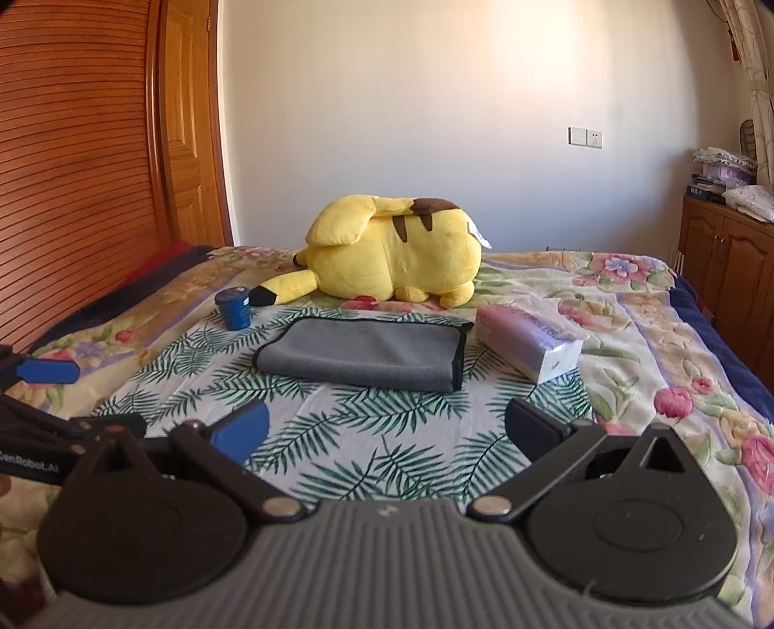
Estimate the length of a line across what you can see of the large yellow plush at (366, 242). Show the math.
Physical size: about 21.8 cm
Edge pixels: (365, 295), (367, 195)
Size in the image = sqrt((367 - 365)^2 + (295 - 195)^2) = 100 px
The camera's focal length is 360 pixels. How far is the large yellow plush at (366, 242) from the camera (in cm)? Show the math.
Distance from the camera = focal length * physical size / size in the image = 360 * 21.8 / 100 = 78.5 cm
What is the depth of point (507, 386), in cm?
45.0
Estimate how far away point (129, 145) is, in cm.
72.4
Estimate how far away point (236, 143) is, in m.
1.754
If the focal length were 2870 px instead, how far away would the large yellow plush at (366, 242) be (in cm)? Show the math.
Distance from the camera = focal length * physical size / size in the image = 2870 * 21.8 / 100 = 625.7 cm
